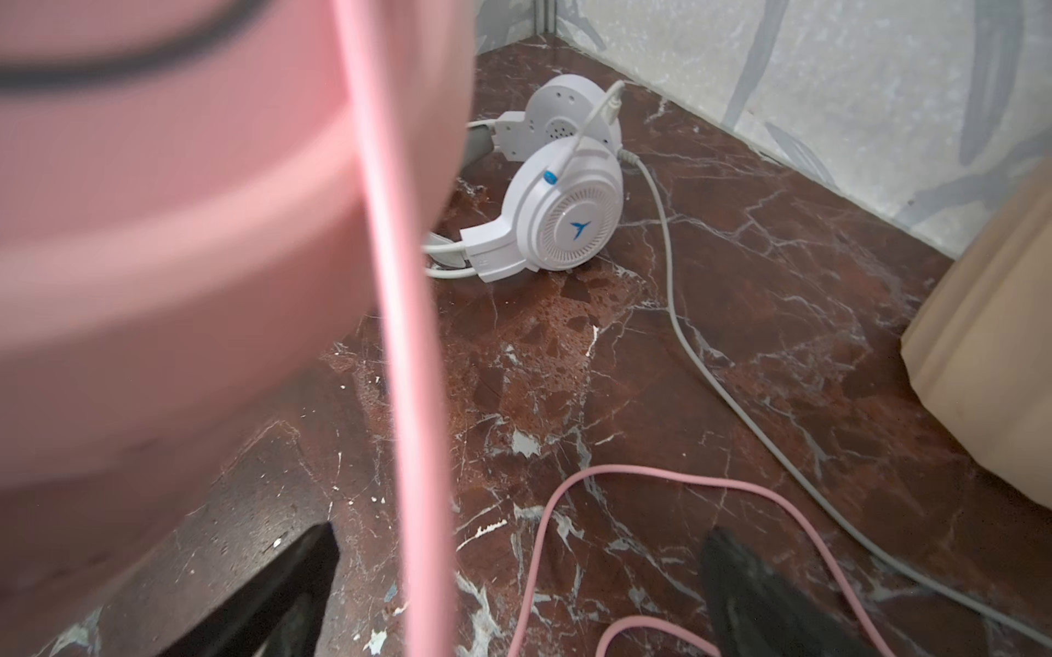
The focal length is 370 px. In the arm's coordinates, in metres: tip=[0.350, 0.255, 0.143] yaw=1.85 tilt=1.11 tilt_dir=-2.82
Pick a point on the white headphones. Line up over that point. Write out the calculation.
White headphones: pixel (553, 226)
Spot straight below the gripper: (526, 585)
Gap right in the image ≈ 0.027 m
Gap up in the image ≈ 0.198 m
Image right, in the arm's axes = (cos(yaw), sin(yaw)) = (cos(1.85), sin(1.85)) = (-0.276, 0.961)
Image up, in the arm's axes = (-sin(yaw), cos(yaw)) = (-0.961, -0.276)
Move = gap right × image right + gap up × image up = 0.027 × (-0.276, 0.961) + 0.198 × (-0.961, -0.276) = (-0.198, -0.029) m
New position = tip + move = (0.350, 0.255) + (-0.198, -0.029) = (0.152, 0.226) m
Distance to move = √((-0.198)² + (-0.029)²) = 0.200 m
Lined up already (within 0.02 m)? 0.200 ≥ 0.02, so no
